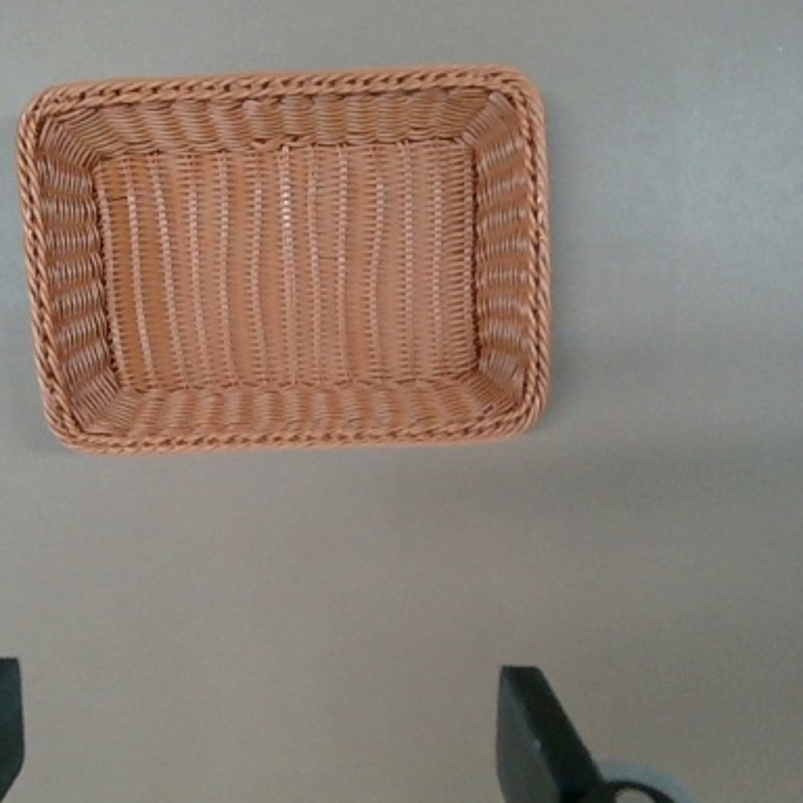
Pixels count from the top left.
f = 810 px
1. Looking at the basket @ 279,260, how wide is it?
The basket @ 279,260 is roughly 24.2 centimetres across.
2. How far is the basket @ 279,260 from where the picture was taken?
The basket @ 279,260 appears at a camera distance of 59.2 centimetres.
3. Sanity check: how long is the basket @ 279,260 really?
From one end to the other, the basket @ 279,260 is roughly 34.3 centimetres.
